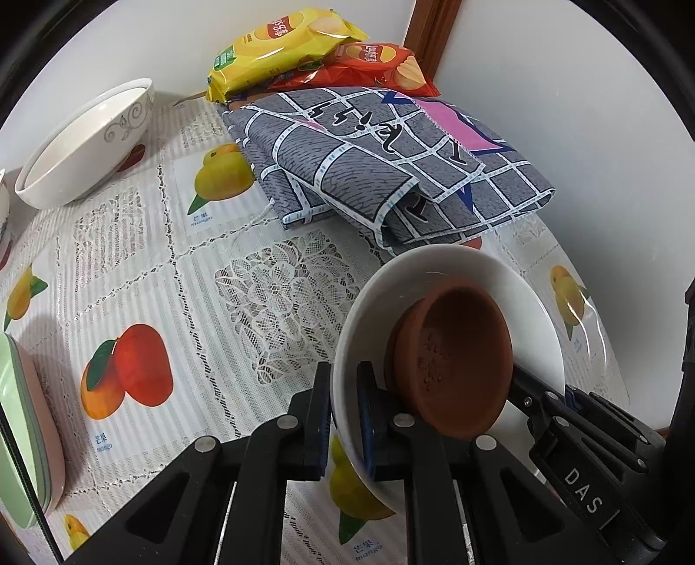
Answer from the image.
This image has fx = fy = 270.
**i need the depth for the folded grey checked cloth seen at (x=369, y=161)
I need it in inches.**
approximately 4.7 inches

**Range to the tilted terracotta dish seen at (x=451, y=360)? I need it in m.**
approximately 0.128 meters

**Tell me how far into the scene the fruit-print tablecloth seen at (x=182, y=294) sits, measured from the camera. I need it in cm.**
approximately 14.5 centimeters

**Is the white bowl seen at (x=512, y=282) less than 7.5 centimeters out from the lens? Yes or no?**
no

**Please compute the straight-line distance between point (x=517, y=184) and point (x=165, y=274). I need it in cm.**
approximately 29.7 centimeters

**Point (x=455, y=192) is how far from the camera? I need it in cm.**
approximately 19.0 centimeters

